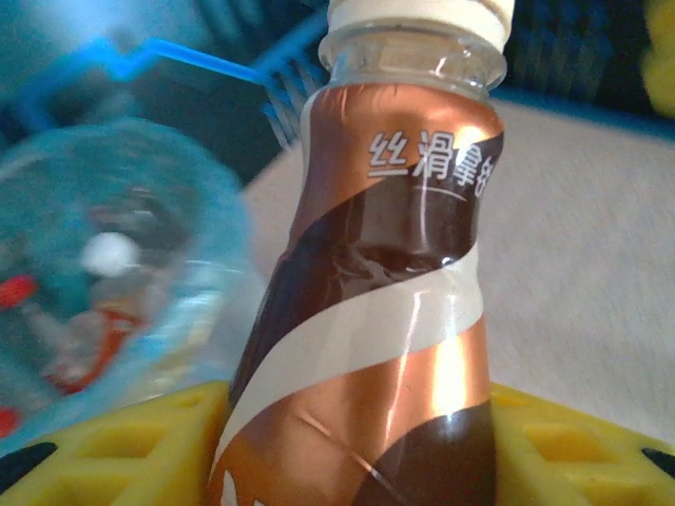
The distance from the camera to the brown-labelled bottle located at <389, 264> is 66 millimeters.
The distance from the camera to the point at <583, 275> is 471 millimeters.
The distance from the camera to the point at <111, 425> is 68 millimeters.
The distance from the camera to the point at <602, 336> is 428 millimeters.
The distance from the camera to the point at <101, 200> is 347 millimeters.
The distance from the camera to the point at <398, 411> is 61 millimeters.
